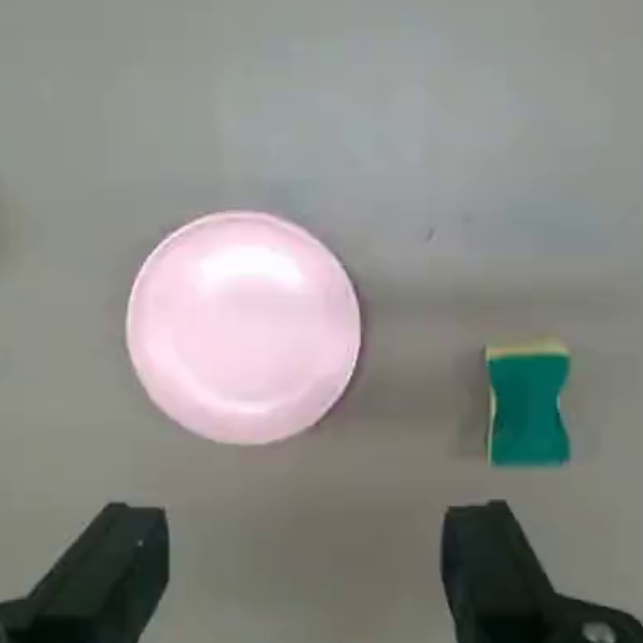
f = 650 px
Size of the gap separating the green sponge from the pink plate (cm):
10.8
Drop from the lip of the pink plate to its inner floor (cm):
1.5
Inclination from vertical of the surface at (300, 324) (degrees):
85
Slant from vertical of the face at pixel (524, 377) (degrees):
85
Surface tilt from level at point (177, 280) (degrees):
20
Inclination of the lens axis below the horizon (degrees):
78
